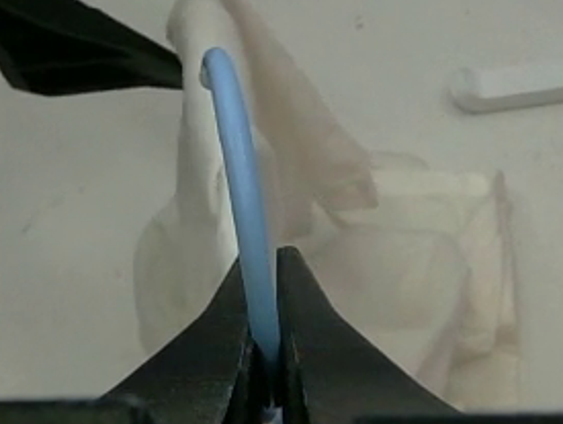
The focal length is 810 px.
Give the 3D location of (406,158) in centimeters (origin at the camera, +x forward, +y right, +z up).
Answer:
(63.7, 9.9, 4.3)

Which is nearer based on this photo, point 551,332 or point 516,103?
point 551,332

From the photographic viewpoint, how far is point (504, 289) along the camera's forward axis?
0.56 m

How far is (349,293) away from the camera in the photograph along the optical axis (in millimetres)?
575

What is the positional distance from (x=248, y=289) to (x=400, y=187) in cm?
51.5

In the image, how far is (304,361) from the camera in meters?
0.09

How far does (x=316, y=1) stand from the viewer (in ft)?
2.48

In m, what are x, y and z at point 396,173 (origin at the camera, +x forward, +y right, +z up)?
(0.629, 0.089, 0.031)

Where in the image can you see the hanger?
(238, 164)

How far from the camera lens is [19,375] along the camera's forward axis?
1.911ft

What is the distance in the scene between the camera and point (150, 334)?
1.902 ft

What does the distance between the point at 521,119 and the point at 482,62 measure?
70mm

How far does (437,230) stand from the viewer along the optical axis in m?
0.60

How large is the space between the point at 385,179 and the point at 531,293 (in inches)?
5.48

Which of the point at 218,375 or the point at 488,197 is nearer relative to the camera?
the point at 218,375

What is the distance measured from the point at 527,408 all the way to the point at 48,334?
1.106 ft

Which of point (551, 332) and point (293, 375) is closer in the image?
point (293, 375)

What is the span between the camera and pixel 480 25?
0.71 m
